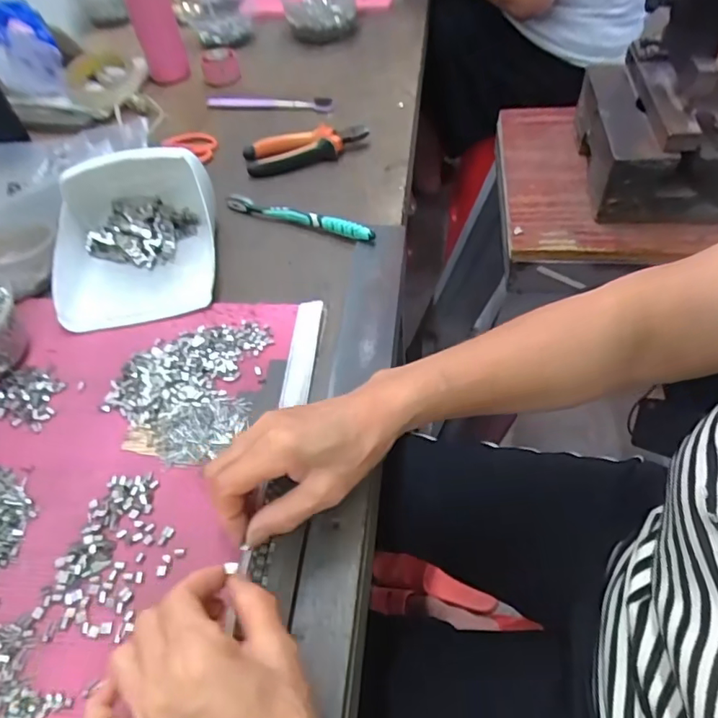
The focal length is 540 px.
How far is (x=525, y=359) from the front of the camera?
37.0cm

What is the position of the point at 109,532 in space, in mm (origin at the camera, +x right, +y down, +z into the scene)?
(-175, 122, 379)

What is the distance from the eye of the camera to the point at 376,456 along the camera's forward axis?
1.126 ft

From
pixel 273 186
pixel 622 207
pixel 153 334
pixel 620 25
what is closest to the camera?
pixel 153 334

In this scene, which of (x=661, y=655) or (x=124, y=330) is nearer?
(x=661, y=655)

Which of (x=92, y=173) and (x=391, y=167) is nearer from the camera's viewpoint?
(x=92, y=173)

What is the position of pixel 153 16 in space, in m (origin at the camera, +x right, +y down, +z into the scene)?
(-0.281, -0.468, 0.740)

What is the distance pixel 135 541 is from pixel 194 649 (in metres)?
0.145

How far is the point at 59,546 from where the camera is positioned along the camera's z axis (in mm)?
374

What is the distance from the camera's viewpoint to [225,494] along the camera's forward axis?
327mm

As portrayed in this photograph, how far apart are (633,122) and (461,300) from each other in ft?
1.715

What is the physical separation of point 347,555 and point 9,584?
228 mm

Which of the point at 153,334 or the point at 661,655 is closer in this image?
the point at 661,655

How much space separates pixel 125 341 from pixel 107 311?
42 mm

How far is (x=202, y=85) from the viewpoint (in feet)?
2.708

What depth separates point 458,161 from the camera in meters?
1.441

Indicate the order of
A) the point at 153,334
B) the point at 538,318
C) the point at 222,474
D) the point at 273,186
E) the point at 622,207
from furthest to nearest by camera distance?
the point at 273,186 > the point at 622,207 > the point at 153,334 > the point at 538,318 > the point at 222,474

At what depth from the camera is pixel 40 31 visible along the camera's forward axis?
29.40 inches

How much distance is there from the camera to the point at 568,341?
370 millimetres

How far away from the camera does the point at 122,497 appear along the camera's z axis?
0.394 m

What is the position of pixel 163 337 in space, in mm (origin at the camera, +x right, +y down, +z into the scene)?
(-177, -19, 489)

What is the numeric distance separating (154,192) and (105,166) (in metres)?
0.059

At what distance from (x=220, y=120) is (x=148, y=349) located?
0.495m
